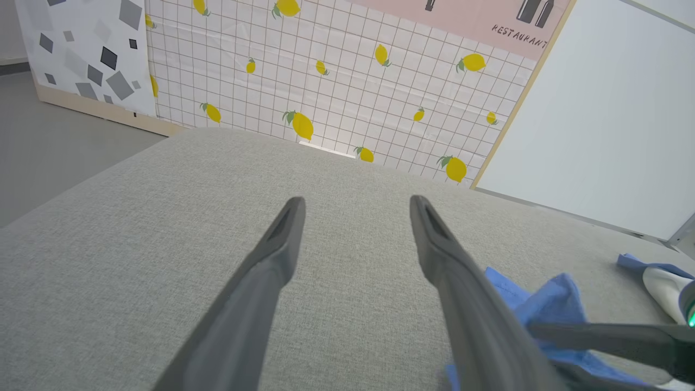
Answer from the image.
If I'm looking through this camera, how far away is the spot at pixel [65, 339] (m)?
0.154m or so.
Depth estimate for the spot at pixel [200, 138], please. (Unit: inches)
Maybe 16.1in.
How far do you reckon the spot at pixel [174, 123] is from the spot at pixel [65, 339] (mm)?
1040mm or so.
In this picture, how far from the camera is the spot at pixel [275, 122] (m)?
The spot at pixel [275, 122] sits about 0.964m away.
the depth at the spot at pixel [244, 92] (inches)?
36.2in.
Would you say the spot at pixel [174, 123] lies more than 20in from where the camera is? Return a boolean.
true
